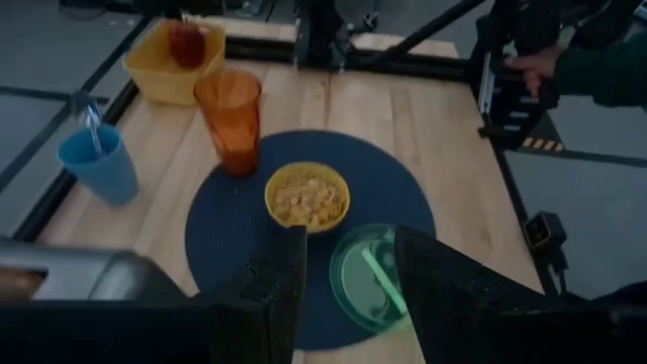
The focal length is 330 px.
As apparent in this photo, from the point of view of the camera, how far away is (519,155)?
1939mm

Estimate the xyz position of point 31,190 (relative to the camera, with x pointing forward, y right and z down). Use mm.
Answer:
(1506, -1367, 26)

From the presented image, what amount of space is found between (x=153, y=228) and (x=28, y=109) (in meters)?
2.064

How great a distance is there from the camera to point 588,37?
0.645 meters

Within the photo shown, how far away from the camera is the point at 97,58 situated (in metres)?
2.240

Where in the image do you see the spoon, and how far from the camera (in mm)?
(93, 127), 454 mm

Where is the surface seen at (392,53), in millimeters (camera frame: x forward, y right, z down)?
(758, 156, -306)

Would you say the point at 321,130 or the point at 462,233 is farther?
the point at 321,130

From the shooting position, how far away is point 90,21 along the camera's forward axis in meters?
2.523

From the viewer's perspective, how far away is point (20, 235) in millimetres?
442

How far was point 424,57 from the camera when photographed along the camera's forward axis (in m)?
0.810

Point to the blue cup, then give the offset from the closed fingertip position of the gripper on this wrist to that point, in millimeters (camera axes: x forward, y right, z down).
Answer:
(101, 166), offset (319, -306, -44)

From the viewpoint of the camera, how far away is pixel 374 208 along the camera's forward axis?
0.532m

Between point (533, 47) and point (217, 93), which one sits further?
point (533, 47)

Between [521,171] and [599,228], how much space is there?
0.461 meters

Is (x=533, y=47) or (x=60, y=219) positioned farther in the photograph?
(x=533, y=47)

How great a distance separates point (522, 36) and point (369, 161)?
1.312ft

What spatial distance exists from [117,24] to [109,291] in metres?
3.009

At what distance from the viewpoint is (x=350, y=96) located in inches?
28.31
